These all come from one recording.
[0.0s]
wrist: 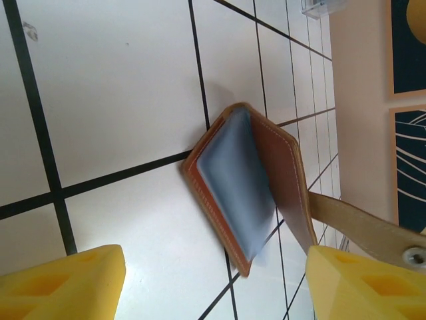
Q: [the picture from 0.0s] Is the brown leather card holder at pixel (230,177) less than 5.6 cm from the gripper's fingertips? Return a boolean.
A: false
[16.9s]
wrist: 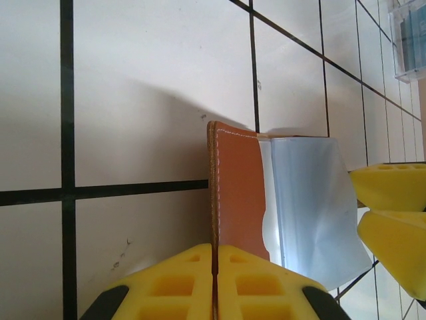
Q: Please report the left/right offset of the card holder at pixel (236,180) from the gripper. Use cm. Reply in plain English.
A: Maybe 1.0 cm right.
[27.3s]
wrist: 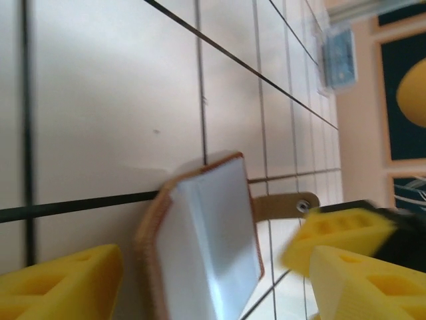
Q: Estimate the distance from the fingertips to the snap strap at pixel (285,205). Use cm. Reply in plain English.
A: I'd put it at 12.7 cm.
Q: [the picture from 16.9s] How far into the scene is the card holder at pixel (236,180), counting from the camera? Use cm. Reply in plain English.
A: The card holder at pixel (236,180) sits about 12.0 cm away.
